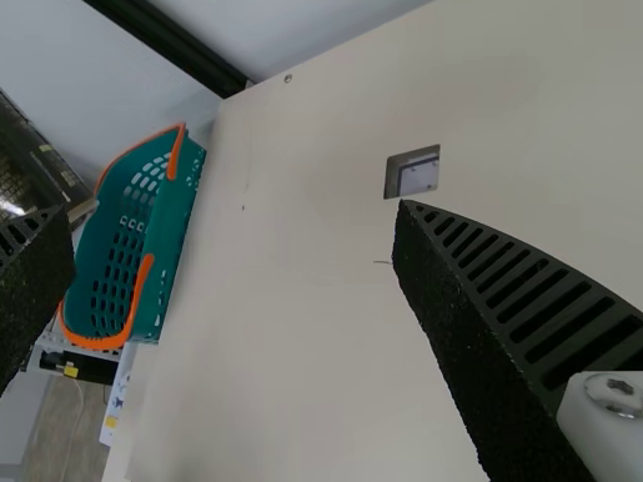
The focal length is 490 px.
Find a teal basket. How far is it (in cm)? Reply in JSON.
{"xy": [121, 225], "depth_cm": 96.1}
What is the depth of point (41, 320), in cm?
10.4
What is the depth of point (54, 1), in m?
0.763
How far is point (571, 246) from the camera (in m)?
0.369
